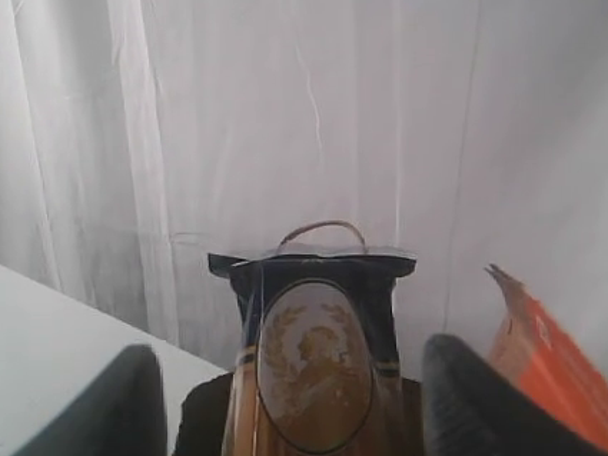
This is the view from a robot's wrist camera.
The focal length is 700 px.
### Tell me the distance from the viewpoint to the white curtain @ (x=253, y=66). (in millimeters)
717

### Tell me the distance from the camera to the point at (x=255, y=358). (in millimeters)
289

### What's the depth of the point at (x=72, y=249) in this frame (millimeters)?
1064

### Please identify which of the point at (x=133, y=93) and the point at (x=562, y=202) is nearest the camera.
point at (x=562, y=202)

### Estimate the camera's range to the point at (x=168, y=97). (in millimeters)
820

